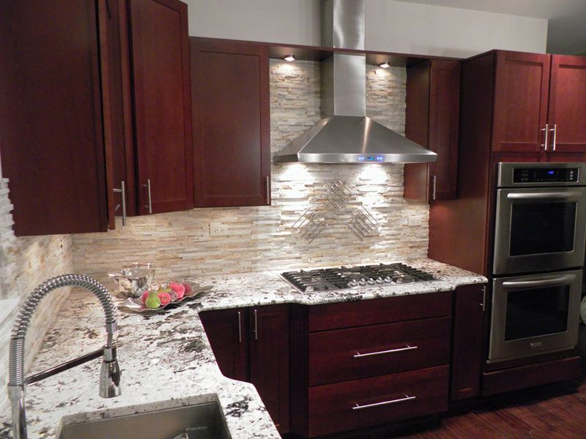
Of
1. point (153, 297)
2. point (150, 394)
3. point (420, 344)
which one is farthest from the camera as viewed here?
point (420, 344)

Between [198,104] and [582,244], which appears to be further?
[582,244]

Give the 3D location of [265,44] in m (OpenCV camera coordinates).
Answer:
(-0.16, -1.03, 2.46)

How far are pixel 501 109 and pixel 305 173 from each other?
1310mm

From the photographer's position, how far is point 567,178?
275 cm

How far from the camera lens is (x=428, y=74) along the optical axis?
279 cm

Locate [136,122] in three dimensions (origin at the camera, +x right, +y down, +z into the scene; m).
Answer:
(-0.71, -0.44, 1.89)

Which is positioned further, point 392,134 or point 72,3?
point 392,134

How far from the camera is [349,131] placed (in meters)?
2.55

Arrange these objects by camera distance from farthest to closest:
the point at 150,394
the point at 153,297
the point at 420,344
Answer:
the point at 420,344 → the point at 153,297 → the point at 150,394

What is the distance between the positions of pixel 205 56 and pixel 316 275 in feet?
4.87

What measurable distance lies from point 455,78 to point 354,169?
0.92m

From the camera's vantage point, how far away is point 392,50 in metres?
2.94

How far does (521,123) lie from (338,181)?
1.23 metres

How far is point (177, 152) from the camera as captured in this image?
222 centimetres

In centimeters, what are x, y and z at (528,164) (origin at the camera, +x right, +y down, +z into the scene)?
(150, -35, 265)

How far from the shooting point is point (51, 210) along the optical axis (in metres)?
1.50

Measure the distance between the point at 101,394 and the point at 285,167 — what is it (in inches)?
73.6

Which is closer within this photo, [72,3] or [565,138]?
[72,3]

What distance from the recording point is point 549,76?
2.70 metres

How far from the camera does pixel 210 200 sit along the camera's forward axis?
2453 mm

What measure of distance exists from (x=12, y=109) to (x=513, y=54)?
2.70 metres

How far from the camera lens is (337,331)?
2.36 m
